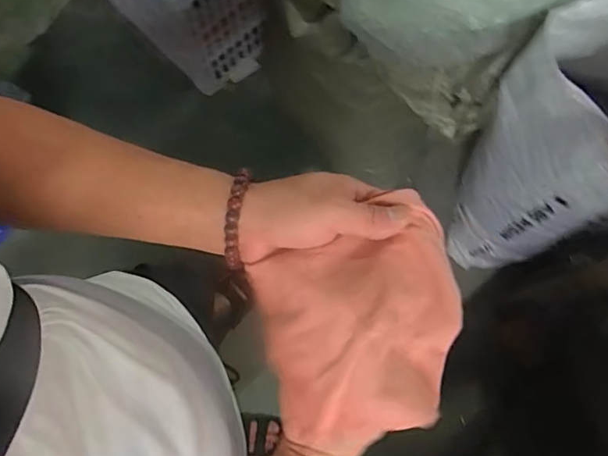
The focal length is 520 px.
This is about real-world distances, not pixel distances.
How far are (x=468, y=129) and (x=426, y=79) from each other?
134 mm

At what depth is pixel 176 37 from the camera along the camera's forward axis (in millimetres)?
1245

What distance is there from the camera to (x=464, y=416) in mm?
1221

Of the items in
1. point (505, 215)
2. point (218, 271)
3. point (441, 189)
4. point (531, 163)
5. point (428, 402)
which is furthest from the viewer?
point (441, 189)

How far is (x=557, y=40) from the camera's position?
0.875m

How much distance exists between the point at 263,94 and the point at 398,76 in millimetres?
595

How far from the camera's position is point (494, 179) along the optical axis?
1.108 metres

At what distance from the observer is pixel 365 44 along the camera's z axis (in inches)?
36.48

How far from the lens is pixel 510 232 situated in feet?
3.676

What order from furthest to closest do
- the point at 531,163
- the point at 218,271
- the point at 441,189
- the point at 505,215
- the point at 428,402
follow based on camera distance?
the point at 441,189 > the point at 218,271 > the point at 505,215 > the point at 531,163 > the point at 428,402

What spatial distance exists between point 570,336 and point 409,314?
855 millimetres

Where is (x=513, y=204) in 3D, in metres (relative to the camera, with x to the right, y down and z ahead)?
(0.432, -0.047, 1.070)

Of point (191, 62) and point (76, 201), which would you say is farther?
point (191, 62)

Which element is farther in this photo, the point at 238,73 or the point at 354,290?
the point at 238,73

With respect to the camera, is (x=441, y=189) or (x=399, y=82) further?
(x=441, y=189)

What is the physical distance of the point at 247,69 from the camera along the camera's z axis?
4.922 feet

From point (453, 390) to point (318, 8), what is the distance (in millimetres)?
912

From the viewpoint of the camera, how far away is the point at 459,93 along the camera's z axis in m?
1.091

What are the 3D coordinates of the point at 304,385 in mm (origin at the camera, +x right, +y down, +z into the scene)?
(0, 102, 335)

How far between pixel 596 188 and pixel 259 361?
0.800 m

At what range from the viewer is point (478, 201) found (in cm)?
120.3

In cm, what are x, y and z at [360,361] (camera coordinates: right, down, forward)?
(3.4, 8.0, 31.1)

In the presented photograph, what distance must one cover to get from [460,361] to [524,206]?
0.424 m
